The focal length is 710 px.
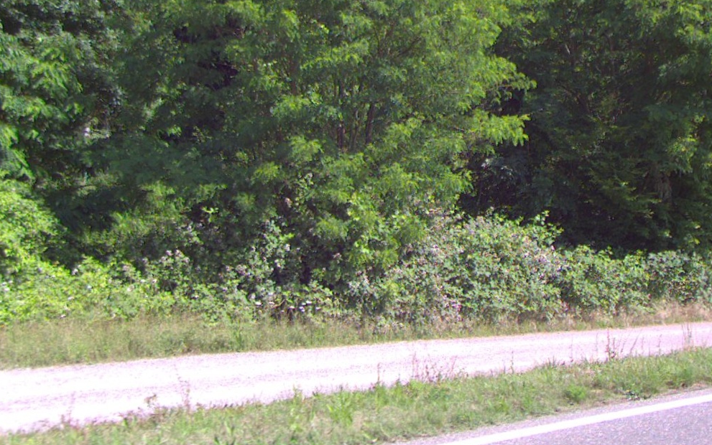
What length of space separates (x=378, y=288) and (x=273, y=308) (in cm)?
194

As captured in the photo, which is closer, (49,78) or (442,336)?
(442,336)

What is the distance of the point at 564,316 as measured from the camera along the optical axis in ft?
44.6

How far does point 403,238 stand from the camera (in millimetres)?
12918

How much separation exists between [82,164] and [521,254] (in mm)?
10619

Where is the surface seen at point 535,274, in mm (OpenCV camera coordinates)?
(3460, 968, 13821)

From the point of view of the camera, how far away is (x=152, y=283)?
12612mm

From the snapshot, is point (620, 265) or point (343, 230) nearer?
point (343, 230)

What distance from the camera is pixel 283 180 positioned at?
513 inches

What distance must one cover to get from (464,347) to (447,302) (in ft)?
8.20

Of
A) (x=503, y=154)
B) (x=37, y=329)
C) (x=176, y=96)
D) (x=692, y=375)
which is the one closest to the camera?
(x=692, y=375)

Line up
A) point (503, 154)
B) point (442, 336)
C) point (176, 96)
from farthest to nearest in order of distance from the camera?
1. point (503, 154)
2. point (176, 96)
3. point (442, 336)

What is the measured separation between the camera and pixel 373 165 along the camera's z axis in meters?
13.7

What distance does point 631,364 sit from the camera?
6.79 m

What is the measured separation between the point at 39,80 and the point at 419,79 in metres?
8.36

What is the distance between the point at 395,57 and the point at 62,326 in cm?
761

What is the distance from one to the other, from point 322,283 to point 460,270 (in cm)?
276

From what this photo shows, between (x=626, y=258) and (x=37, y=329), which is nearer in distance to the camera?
(x=37, y=329)

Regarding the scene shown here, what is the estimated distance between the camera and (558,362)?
30.1ft

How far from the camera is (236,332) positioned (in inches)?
405

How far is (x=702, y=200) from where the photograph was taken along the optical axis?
54.8ft

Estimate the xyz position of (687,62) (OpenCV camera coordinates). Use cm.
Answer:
(691, -320, 1497)

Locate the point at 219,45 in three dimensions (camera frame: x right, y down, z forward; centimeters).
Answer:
(-239, -297, 1225)
